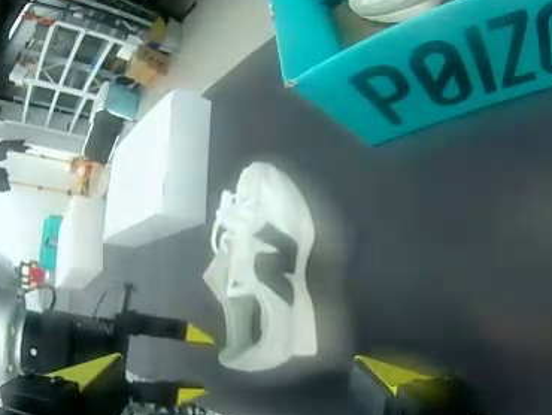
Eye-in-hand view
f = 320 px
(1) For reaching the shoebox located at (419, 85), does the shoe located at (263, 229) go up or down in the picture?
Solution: Up
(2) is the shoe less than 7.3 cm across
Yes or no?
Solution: No
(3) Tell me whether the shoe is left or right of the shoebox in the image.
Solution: Left
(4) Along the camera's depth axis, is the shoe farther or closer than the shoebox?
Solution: Farther
